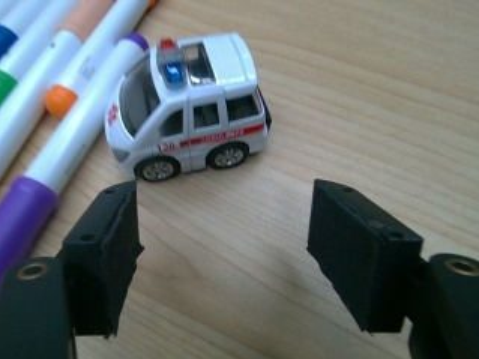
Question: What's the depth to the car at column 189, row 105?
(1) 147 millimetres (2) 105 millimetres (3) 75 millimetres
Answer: (2) 105 millimetres

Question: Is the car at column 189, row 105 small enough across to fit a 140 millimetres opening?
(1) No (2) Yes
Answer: (2) Yes

